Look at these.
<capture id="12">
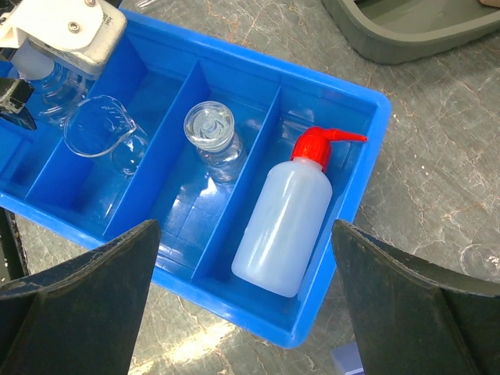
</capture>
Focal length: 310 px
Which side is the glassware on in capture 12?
Left.
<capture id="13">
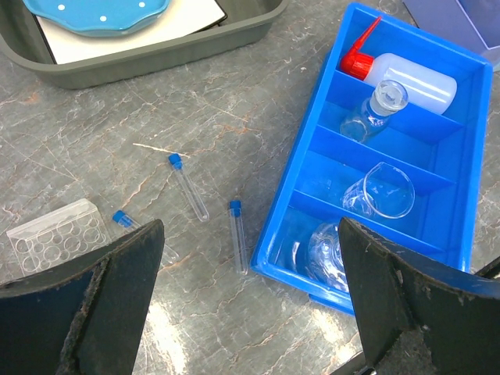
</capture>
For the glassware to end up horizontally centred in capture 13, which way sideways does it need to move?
Left.
